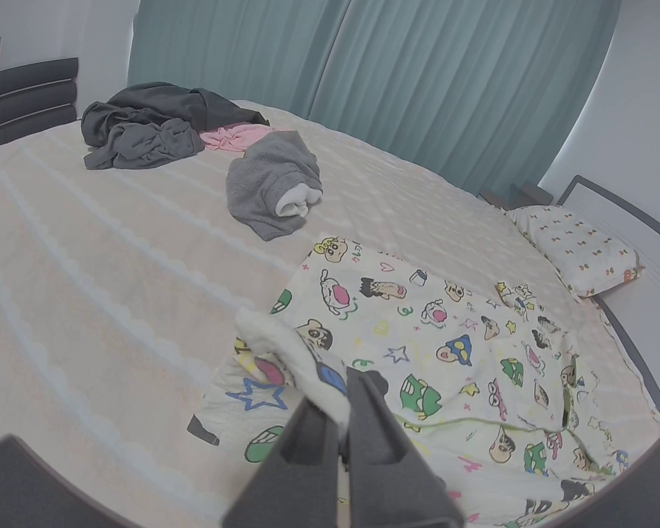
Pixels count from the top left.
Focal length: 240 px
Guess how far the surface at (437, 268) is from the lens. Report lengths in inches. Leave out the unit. 15.9
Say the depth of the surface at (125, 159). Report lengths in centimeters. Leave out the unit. 31.1
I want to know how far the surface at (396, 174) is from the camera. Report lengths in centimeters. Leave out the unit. 88.4
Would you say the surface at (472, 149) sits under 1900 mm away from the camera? Yes.
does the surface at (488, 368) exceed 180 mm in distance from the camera Yes.
